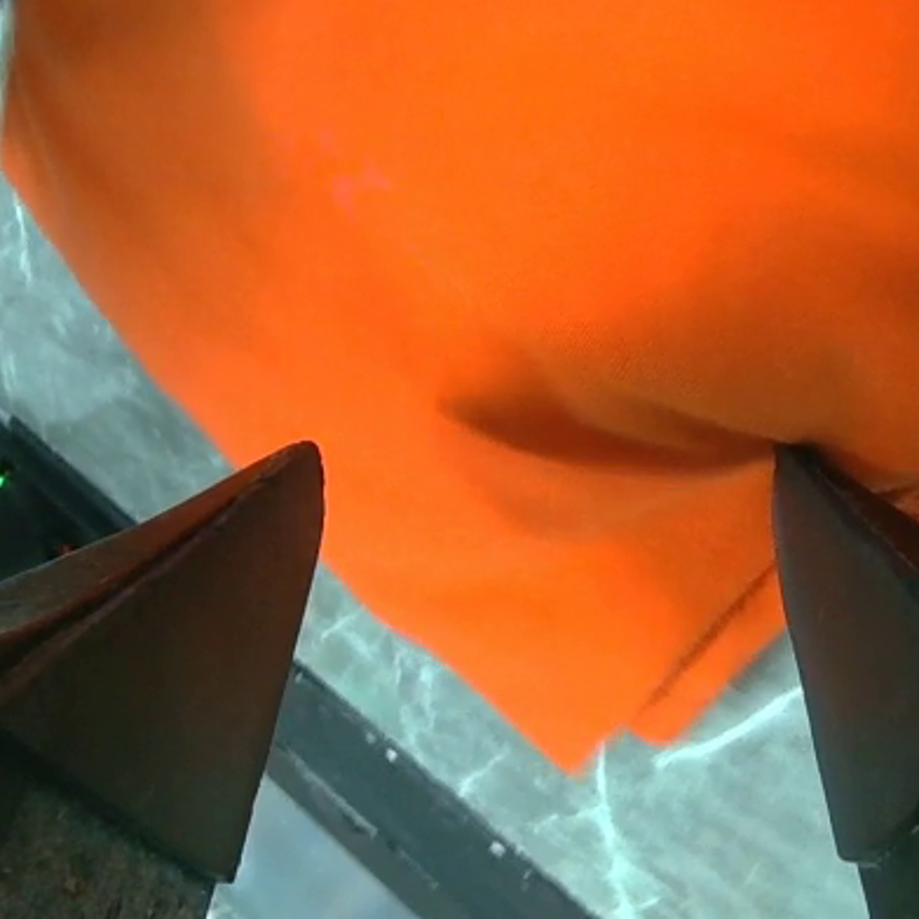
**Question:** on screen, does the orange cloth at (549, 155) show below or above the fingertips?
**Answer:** above

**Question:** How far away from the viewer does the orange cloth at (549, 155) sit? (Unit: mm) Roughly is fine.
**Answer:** 138 millimetres

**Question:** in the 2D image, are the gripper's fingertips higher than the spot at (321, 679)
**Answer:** yes

